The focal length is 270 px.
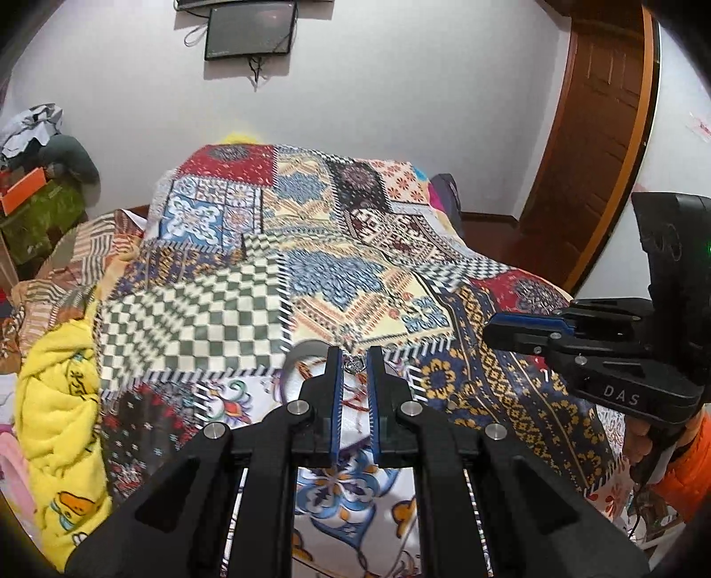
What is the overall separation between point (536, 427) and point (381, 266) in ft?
0.888

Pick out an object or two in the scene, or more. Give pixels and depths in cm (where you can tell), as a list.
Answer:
- yellow duck blanket (58,400)
- patchwork bedspread (356,249): 41.6 cm
- orange sleeve (685,467)
- wooden door (596,147)
- round dish (305,349): 21.9 cm

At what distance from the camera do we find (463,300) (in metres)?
0.314

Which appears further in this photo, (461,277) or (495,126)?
(495,126)

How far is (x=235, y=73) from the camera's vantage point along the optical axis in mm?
889

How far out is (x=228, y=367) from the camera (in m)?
0.222

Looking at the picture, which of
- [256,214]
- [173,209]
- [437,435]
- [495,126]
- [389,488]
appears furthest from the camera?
[495,126]

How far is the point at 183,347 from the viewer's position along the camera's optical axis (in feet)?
0.683

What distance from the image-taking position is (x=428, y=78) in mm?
1151

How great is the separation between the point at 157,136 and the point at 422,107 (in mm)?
1435

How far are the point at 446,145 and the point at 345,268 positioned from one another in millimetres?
1552

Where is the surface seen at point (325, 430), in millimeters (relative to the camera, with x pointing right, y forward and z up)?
(-9, 71, -41)

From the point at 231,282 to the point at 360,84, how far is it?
1.330 metres

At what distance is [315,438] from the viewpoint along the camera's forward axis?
0.068 m

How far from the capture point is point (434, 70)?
44.07 inches

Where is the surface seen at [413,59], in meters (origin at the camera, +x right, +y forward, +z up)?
(0.302, 1.058, 1.204)

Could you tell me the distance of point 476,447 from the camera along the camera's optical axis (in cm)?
6.2
